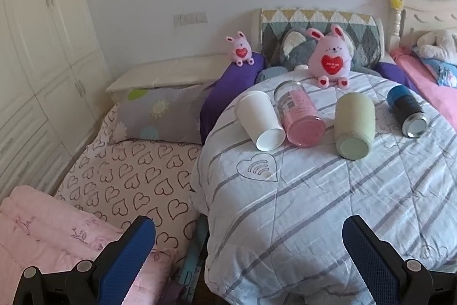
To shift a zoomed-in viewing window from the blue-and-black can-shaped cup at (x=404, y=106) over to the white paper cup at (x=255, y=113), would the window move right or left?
left
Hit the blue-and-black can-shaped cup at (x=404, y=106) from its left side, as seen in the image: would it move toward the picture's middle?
no
